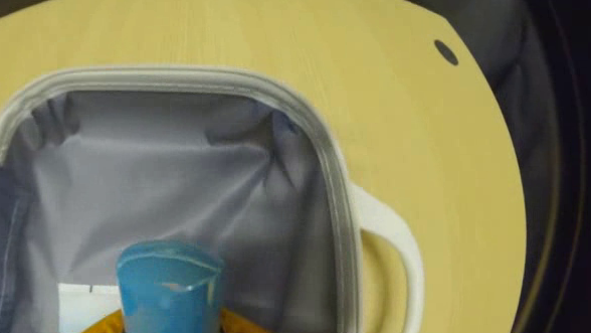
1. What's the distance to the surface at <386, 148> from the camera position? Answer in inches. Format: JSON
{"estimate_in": 11.5}
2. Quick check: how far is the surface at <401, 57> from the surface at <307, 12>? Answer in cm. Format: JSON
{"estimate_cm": 12.5}
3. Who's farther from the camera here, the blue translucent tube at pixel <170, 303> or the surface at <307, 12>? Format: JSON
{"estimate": "surface at <307, 12>"}
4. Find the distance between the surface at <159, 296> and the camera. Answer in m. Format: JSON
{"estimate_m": 0.086}
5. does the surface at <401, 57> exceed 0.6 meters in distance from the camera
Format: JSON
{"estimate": false}
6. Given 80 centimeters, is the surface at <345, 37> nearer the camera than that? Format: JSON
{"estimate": true}
